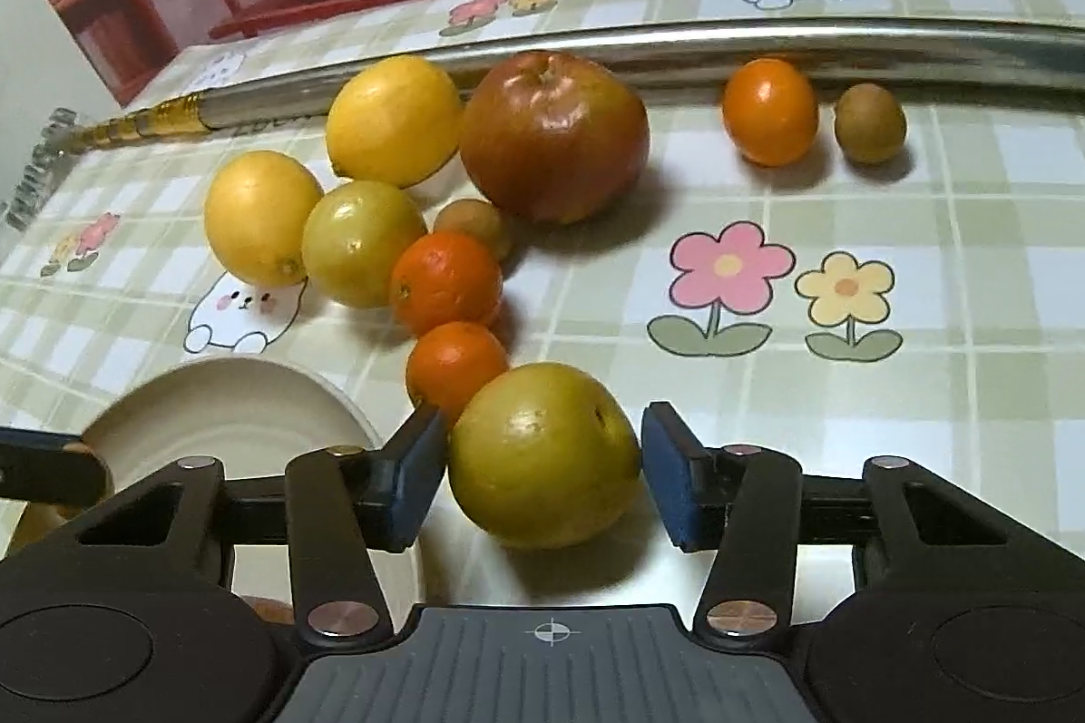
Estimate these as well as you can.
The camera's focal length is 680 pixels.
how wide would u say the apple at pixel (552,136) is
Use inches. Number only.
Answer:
2.6
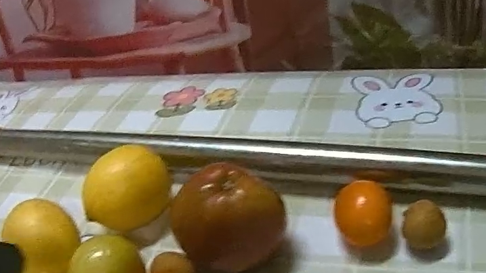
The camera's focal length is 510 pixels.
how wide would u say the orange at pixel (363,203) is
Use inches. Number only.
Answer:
1.4
